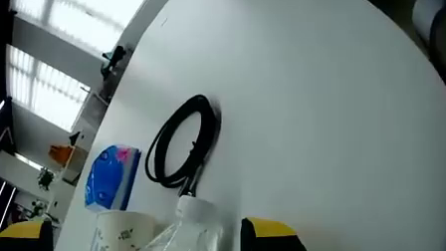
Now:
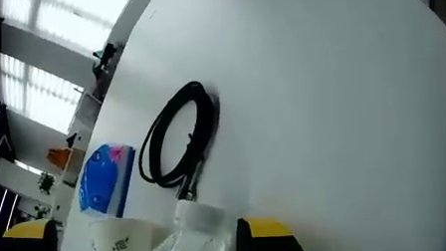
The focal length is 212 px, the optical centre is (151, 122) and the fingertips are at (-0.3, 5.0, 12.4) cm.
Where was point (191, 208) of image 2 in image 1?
[191, 202]
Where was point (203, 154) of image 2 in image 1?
[204, 160]
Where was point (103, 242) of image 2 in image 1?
[109, 231]
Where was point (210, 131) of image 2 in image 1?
[211, 140]
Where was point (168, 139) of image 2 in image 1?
[173, 145]
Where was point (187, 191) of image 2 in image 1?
[188, 191]
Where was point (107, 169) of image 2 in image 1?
[113, 168]
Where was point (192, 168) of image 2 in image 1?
[193, 171]
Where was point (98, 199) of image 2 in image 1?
[103, 195]
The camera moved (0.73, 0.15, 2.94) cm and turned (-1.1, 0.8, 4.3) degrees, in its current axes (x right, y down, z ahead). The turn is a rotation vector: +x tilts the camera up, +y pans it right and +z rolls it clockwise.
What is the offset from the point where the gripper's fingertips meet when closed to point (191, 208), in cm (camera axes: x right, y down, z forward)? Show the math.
In image 1: (191, 202)
Lens distortion: small
With the camera's turn undone = (191, 202) rotated by (1.1, -0.8, -4.3) degrees = (193, 194)
Parallax in y = 194 − 208 = -14 px
Pixels from centre = 194 − 122 = 72 px
Depth = (focal length × move down − pixels from centre × move ahead) / parallax = (212 × 0.15 − 72 × 2.94) / (-14) = (31.8 − 211.68) / (-14) = -179.88 / (-14) = 12.8 cm
Right of the camera ≈ 2.6 cm
Down from the camera ≈ 5.6 cm
Offset = (right, down, depth) − fingertips = (2.6, 5.6, 12.8) − (-0.3, 5.0, 12.4) = (2.9, 0.6, 0.4) cm
Between the fingers? maybe
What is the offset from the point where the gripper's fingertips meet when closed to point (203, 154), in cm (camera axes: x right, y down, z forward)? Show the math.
In image 1: (204, 160)
Lens distortion: small
With the camera's turn undone = (204, 160) rotated by (1.1, -0.8, -4.3) degrees = (203, 152)
Parallax in y = 152 − 154 = -2 px, too small to triangulate
Depth by eye ≈ 20.8 cm
Right of the camera = (x − centre x) × depth / focal length = (203 − 151) × 20.8 / 212 = 5.1 cm
Down from the camera = (y − centre y) × depth / focal length = (154 − 122) × 20.8 / 212 = 3.1 cm
Offset = (right, down, depth) − fingertips = (5.1, 3.1, 20.8) − (-0.3, 5.0, 12.4) = (5.4, -1.9, 8.4) cm
Between the fingers? no
